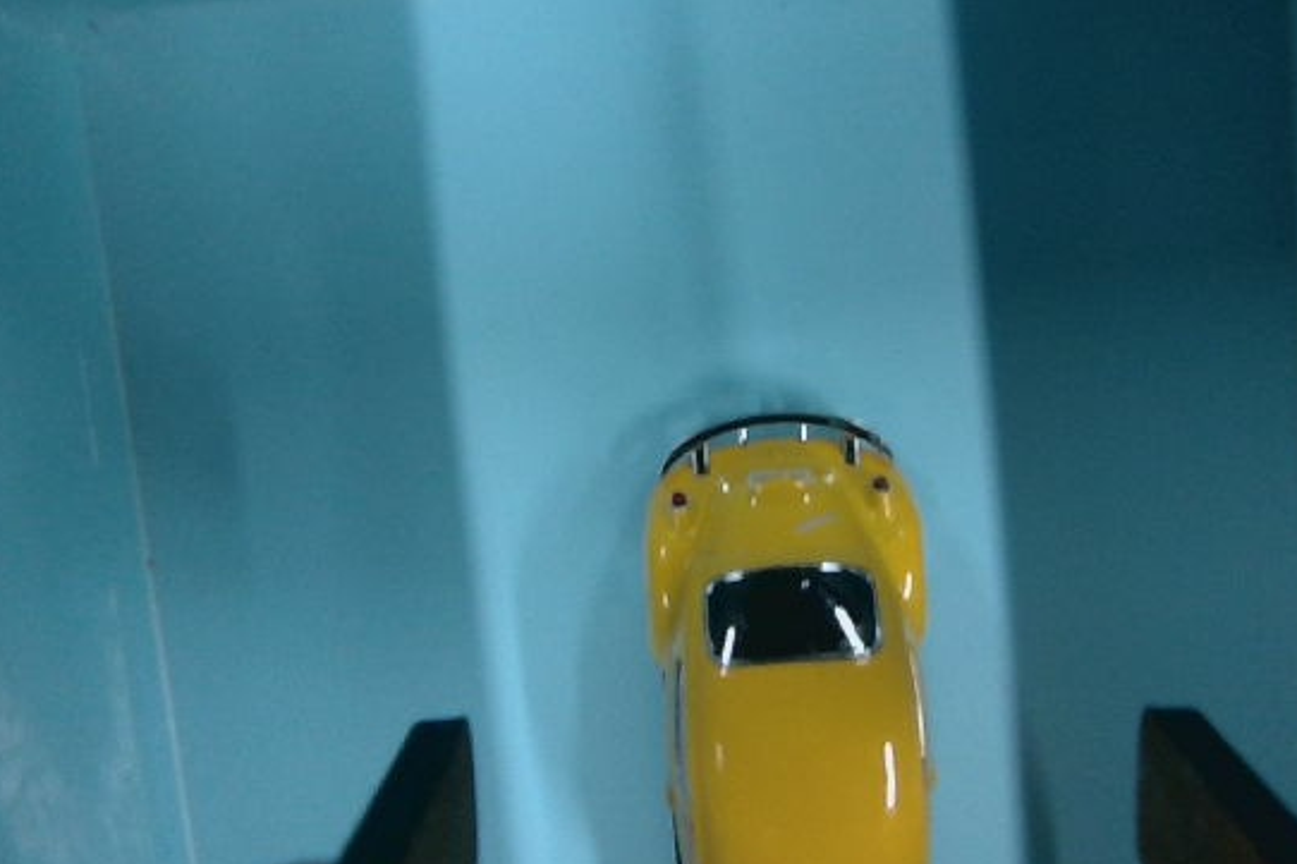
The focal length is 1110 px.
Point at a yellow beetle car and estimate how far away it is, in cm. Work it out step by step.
Pixel: (788, 597)
Opposite edges: (664, 673), (917, 660)
Span in the image = √((917 − 664)² + (673 − 660)²) = 253 px
Real span ≈ 4.1 cm
Depth = focal length × real span ÷ span in the image = 1110 × 4.1 ÷ 253 = 18.0 cm
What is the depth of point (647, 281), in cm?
20.6
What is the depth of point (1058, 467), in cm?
21.0
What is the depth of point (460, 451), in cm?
20.8
